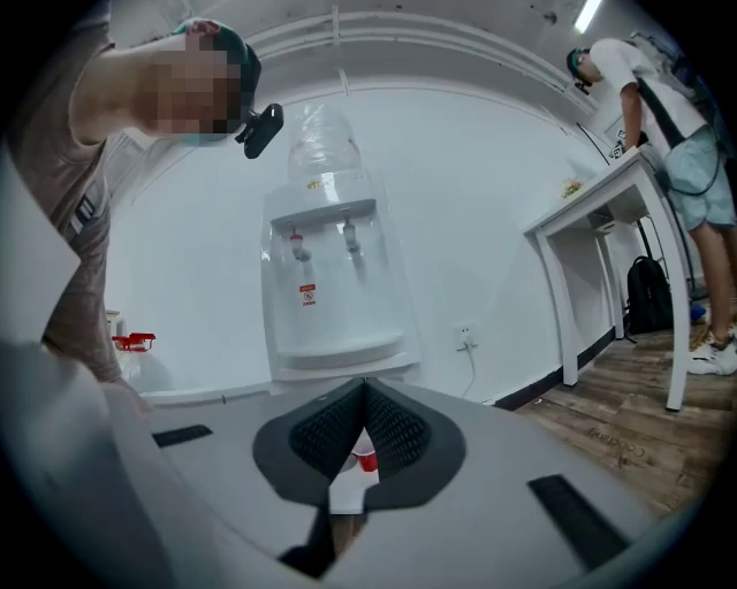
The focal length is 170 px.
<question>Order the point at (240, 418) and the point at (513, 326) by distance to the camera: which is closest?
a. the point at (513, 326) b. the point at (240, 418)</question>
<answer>b</answer>
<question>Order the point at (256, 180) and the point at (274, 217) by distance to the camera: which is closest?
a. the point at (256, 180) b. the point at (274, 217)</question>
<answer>b</answer>
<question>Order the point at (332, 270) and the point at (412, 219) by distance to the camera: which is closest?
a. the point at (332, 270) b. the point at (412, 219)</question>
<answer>a</answer>
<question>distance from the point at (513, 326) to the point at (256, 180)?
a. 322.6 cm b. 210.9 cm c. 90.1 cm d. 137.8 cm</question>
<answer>d</answer>
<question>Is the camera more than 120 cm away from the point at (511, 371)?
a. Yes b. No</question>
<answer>b</answer>
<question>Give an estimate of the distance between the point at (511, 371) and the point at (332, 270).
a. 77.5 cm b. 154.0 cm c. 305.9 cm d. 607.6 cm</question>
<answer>a</answer>
